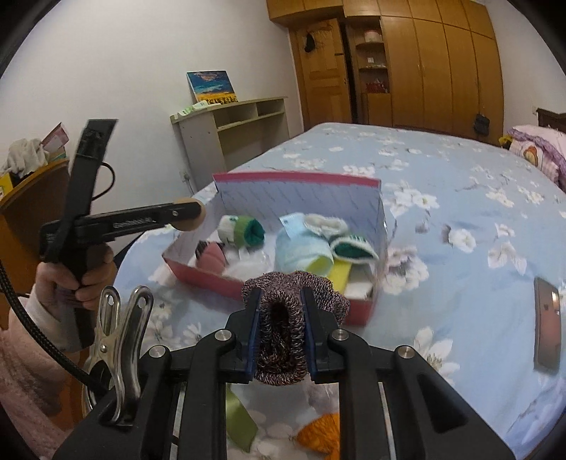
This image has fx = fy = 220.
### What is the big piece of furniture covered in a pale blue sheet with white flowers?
bed

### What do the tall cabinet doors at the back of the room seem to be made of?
wood

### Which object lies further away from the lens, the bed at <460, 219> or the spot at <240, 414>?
bed

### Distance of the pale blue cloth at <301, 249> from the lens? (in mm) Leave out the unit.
246

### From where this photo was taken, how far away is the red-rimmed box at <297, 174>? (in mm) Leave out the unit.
301

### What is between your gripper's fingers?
a dark brown, textured lump

